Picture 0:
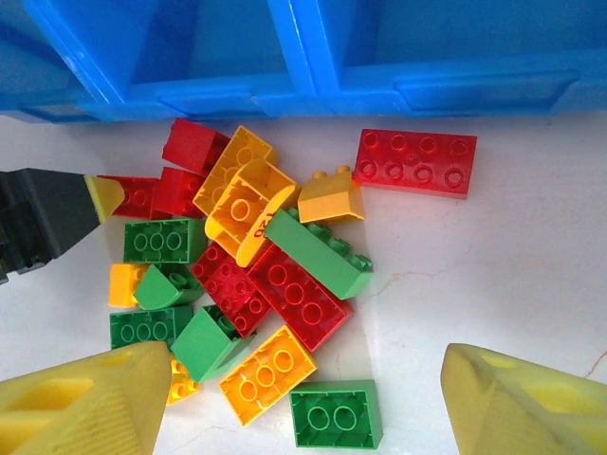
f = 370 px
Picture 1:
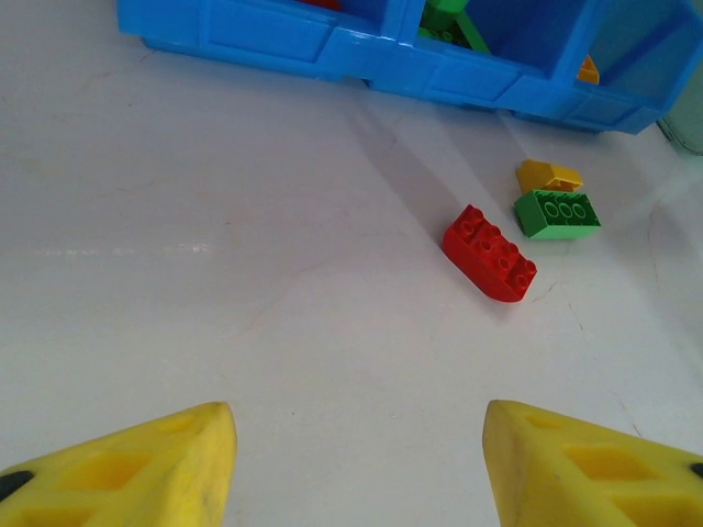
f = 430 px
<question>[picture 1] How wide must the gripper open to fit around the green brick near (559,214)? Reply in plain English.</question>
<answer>Roughly 3.7cm.</answer>
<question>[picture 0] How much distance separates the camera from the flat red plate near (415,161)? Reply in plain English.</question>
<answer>Estimated at 20.5cm.</answer>
